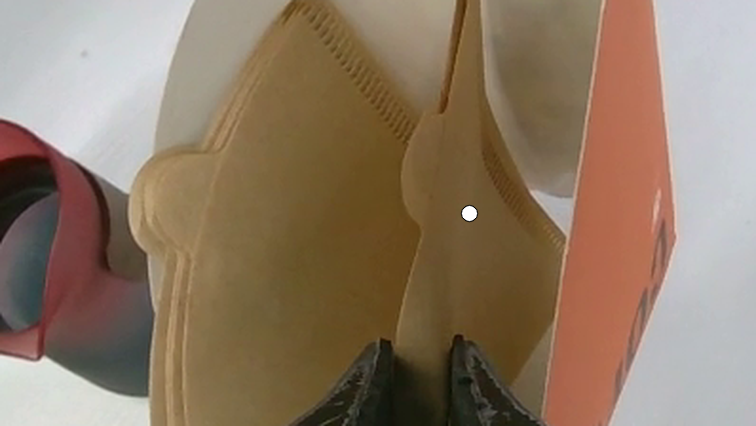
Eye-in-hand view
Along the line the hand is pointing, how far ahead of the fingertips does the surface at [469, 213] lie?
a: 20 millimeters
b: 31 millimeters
b
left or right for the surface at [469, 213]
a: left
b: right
b
